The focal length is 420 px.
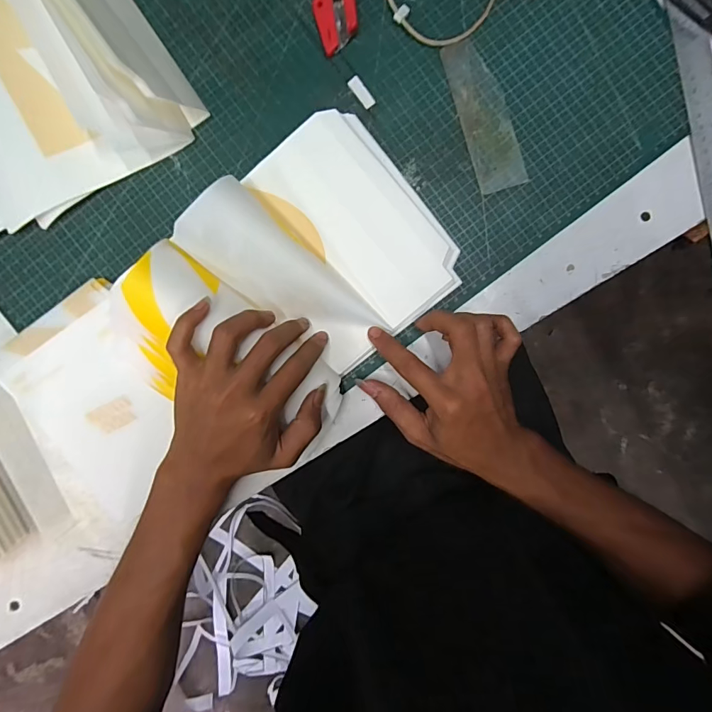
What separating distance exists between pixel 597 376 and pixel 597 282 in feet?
2.640

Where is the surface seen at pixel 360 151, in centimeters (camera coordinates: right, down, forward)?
(0.4, -16.9, 33.1)

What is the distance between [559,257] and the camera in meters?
0.350

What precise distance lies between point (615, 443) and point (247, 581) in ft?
3.292

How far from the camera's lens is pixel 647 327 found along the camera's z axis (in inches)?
39.96

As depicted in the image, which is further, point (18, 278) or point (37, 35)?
point (18, 278)

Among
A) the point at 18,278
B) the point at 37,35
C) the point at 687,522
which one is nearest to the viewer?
the point at 37,35

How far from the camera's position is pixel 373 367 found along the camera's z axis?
1.194ft

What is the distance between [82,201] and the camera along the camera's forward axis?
35.3 cm

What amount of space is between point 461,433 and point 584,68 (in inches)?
12.56

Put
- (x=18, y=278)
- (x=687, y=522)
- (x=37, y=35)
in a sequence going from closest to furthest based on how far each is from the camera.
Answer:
(x=37, y=35) < (x=18, y=278) < (x=687, y=522)

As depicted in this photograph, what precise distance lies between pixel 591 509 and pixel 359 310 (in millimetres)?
252

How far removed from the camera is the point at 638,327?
101.5cm

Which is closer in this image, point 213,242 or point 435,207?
point 213,242

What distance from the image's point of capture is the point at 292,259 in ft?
1.062

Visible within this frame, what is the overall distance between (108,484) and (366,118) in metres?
0.383

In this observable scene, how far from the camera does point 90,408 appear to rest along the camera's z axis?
362mm

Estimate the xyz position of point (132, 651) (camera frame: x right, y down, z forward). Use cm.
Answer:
(-16.4, 21.6, 33.3)

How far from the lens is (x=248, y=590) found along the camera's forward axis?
1149mm

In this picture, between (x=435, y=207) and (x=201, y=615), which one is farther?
(x=201, y=615)

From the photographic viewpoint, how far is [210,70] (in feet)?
1.109

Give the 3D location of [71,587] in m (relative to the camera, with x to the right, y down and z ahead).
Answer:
(-0.258, 0.208, 0.408)

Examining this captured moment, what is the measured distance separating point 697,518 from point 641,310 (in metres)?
0.528
